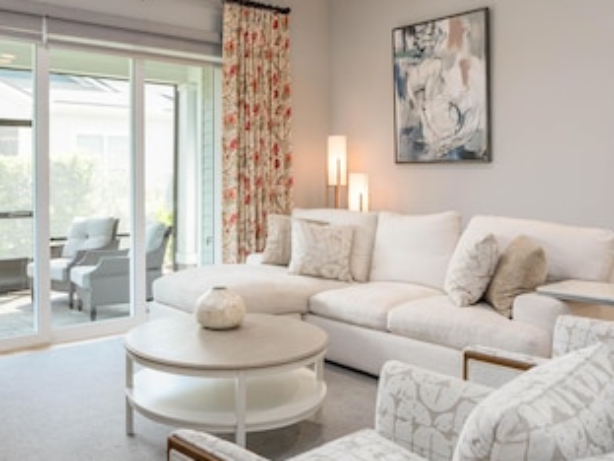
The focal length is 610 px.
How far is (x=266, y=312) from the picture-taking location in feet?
12.9

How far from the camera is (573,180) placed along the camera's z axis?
173 inches

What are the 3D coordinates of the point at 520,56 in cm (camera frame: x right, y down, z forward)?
(149, -125, 457)

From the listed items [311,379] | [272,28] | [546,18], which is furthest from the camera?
[272,28]

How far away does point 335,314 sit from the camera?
3832mm

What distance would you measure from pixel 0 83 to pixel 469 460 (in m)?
3.94

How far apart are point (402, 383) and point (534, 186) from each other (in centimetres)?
317

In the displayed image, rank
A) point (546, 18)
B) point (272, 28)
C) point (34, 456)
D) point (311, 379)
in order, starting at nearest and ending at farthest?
point (34, 456) → point (311, 379) → point (546, 18) → point (272, 28)

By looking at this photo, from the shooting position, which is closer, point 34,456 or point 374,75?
point 34,456

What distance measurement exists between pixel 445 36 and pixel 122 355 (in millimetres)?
3393

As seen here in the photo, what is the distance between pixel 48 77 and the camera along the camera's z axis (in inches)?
159

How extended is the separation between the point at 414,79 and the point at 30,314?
3.49 m

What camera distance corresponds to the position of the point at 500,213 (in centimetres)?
476

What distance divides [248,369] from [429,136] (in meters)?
3.18

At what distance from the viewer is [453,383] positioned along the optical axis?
1.76m

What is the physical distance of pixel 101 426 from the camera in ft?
9.19

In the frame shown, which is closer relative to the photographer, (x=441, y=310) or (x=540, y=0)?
(x=441, y=310)

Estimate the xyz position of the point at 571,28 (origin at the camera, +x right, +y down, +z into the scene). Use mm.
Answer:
(1738, -1361, 4319)

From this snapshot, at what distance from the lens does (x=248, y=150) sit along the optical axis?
512 cm

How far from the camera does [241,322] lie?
294 centimetres

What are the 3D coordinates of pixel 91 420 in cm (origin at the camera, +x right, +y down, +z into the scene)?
(-104, 91, 287)

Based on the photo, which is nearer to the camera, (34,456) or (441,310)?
(34,456)

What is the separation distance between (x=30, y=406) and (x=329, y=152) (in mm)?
3469
